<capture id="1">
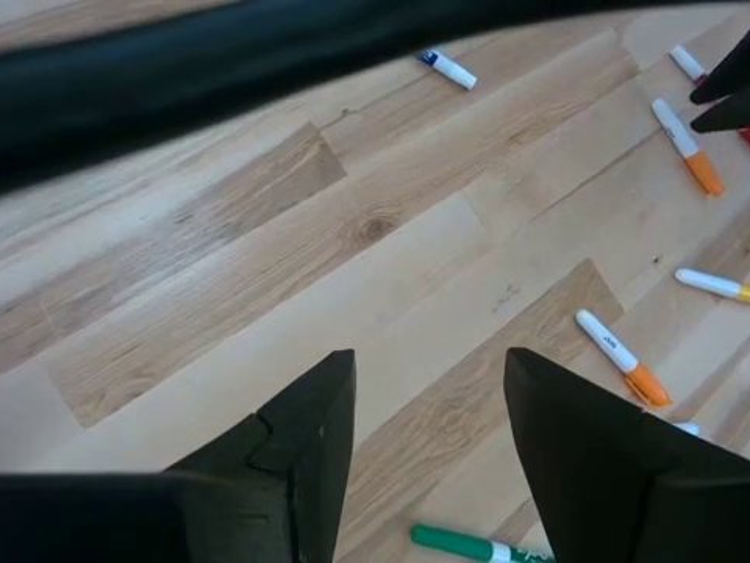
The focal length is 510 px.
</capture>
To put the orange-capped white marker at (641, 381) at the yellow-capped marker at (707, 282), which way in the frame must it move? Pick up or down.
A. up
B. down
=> A
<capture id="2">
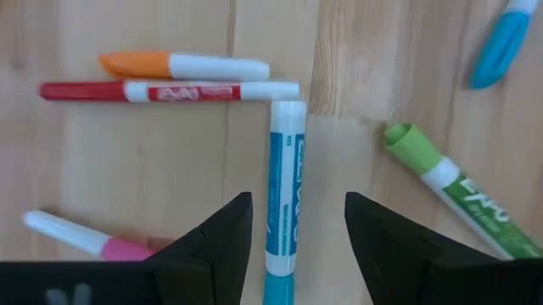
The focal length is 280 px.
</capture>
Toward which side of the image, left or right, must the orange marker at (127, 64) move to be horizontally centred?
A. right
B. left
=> A
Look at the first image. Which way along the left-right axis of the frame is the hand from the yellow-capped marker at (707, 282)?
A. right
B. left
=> B
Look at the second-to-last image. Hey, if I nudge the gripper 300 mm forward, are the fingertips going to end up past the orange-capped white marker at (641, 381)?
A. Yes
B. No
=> A
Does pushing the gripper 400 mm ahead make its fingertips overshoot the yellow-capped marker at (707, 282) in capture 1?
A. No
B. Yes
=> B
